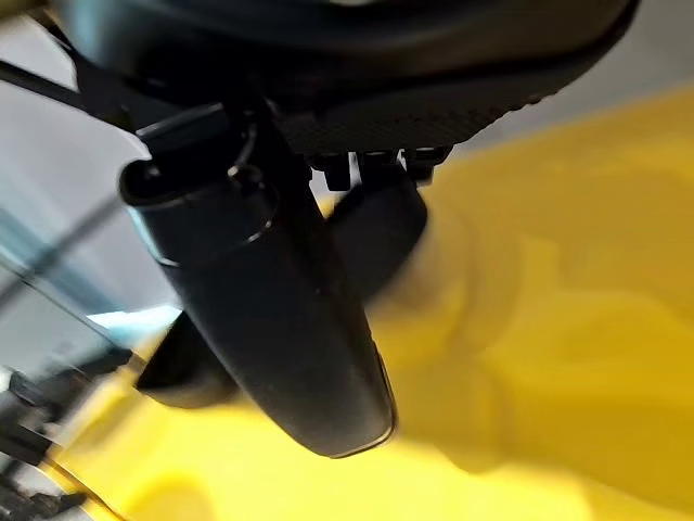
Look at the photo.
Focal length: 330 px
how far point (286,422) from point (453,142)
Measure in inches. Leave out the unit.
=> 2.9
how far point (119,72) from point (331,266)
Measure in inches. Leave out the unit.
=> 1.8
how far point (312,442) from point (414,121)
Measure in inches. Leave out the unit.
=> 3.1
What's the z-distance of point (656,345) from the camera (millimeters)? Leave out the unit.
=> 161
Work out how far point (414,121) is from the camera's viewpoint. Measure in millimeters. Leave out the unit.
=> 60
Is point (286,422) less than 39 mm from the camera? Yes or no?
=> No.
